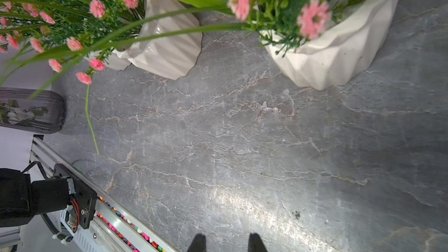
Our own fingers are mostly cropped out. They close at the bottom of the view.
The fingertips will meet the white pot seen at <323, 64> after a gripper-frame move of 6.5 cm to the right, 6.8 cm up and 7.5 cm forward.
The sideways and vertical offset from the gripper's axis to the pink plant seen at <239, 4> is 0.4 cm to the right and 9.5 cm up.
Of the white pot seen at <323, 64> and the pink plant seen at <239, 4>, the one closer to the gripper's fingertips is the pink plant.
